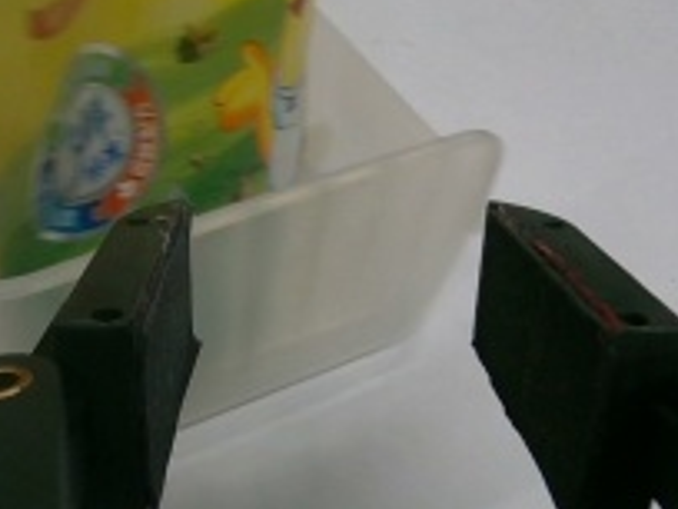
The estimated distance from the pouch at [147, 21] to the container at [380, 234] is 7 centimetres.
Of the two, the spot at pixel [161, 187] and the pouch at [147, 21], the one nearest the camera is the pouch at [147, 21].
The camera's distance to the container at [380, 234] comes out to 17 centimetres.
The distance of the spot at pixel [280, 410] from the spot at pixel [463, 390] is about 5 centimetres.
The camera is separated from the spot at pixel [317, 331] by 19 centimetres.
